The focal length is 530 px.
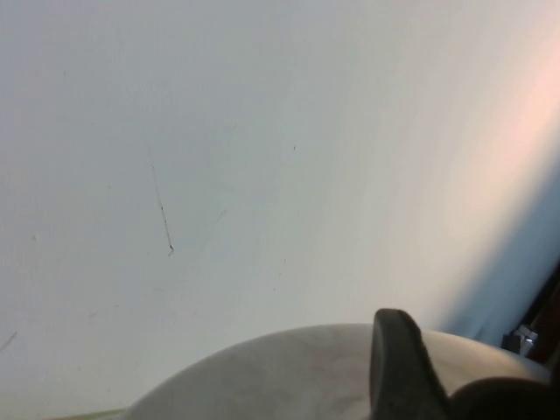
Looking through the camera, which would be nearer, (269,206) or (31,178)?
(31,178)

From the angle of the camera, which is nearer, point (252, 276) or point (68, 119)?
point (68, 119)

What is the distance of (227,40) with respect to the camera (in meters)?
0.42

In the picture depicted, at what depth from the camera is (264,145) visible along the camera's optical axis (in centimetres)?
52.0

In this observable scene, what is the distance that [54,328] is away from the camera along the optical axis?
0.46 metres

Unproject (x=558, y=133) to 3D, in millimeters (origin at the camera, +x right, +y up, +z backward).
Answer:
(509, 151, -962)

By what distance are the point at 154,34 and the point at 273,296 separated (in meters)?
0.38

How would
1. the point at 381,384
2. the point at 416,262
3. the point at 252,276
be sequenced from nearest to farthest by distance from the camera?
1. the point at 381,384
2. the point at 252,276
3. the point at 416,262

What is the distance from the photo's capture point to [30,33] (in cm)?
31.3

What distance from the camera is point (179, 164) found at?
46.0 centimetres

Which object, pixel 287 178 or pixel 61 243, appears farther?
pixel 287 178

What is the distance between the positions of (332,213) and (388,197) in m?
0.10

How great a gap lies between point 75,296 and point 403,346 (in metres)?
0.41

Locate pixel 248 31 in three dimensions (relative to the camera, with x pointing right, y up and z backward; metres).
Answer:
(-0.023, 0.151, -0.433)

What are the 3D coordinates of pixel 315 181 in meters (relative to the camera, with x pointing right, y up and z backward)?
(0.044, 0.040, -0.596)

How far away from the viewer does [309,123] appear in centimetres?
54.2

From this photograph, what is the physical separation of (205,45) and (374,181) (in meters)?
0.33

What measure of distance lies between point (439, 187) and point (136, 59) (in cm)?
53.9

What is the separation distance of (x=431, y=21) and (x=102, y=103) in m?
0.37

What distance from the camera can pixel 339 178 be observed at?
621 mm

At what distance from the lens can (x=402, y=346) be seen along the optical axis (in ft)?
0.31

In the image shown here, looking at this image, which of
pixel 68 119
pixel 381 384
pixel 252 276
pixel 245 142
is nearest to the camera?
pixel 381 384

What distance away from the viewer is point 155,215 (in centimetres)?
47.0
